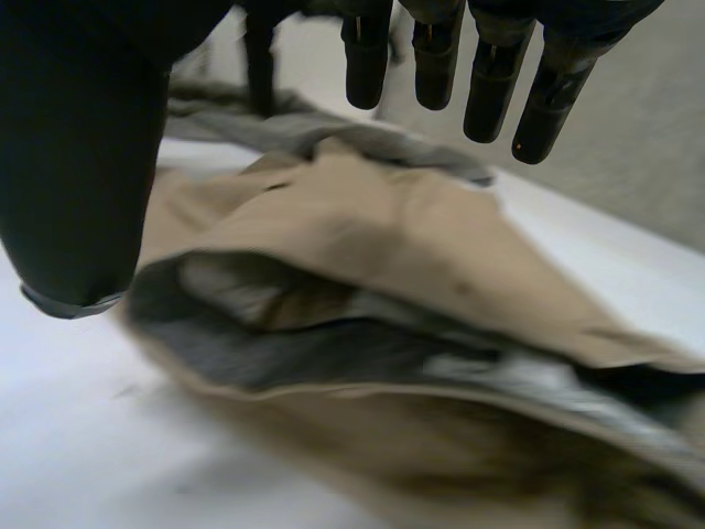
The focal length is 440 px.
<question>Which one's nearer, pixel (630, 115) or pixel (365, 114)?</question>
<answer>pixel (630, 115)</answer>
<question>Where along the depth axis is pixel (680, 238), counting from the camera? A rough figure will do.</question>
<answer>23 inches</answer>
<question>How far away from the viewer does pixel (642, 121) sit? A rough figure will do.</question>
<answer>24 inches</answer>
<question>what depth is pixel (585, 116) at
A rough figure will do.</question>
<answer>26 inches</answer>
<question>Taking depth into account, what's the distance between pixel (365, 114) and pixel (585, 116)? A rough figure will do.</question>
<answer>17 inches</answer>
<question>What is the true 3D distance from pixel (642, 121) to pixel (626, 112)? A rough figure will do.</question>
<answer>1 inch</answer>
